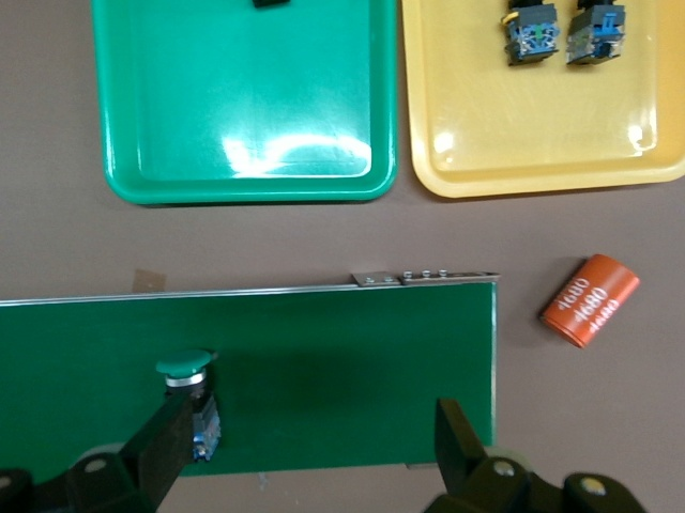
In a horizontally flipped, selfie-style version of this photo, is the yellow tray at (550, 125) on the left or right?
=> left
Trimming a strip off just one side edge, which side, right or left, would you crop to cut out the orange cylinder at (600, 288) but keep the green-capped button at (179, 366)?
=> right
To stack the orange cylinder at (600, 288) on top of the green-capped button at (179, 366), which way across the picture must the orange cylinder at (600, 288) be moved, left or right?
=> left
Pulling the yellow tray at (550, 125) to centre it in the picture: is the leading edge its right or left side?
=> left
